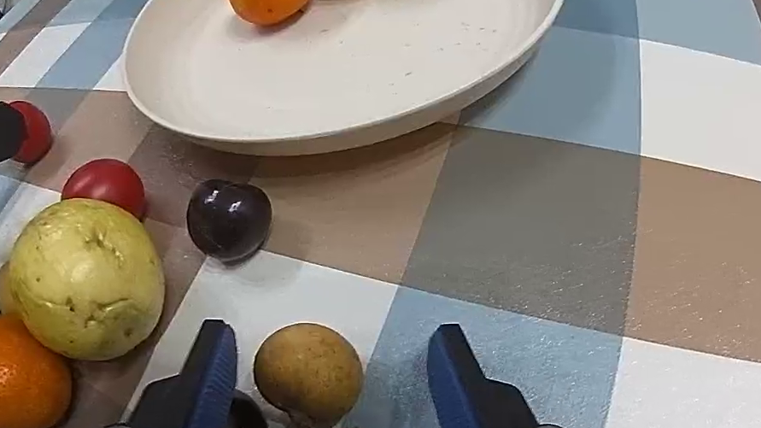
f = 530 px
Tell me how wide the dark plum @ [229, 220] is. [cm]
Probably around 2.8 cm.
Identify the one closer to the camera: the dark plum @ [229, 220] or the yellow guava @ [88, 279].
Pretty sure it's the yellow guava.
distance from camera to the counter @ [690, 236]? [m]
Looks like 0.137 m.
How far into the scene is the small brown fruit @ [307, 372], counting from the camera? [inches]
I'd say 4.8 in.
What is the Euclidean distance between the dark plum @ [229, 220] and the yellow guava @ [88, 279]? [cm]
The distance is about 4.8 cm.
